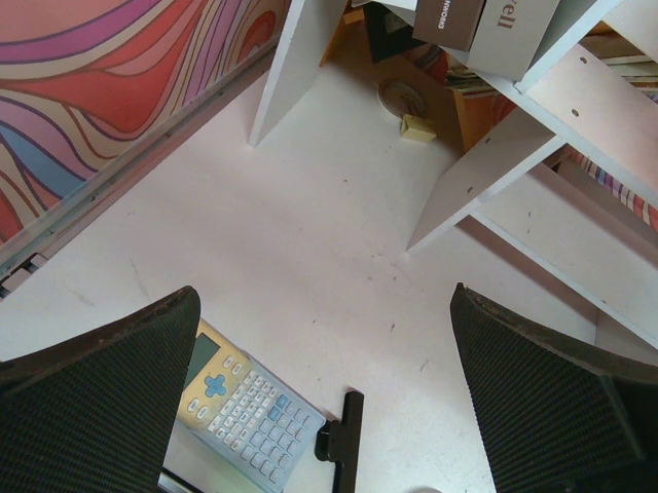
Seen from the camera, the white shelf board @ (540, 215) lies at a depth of 46.4 centimetres.
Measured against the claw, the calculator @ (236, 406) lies left.
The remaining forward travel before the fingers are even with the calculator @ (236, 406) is 3.8 centimetres.
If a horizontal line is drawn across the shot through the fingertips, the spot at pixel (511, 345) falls below it.
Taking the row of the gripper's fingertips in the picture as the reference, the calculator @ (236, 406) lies below it.
